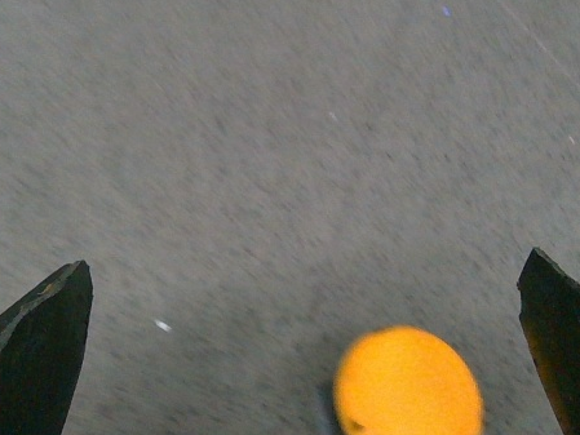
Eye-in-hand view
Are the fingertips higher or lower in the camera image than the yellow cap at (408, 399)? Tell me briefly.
In the camera image, the fingertips appear higher than the yellow cap at (408, 399).
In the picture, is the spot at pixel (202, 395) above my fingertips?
No.
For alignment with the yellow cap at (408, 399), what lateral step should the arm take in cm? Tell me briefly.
That's 3.3 cm right.
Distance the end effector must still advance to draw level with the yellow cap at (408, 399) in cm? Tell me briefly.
Looks like 0.8 cm.
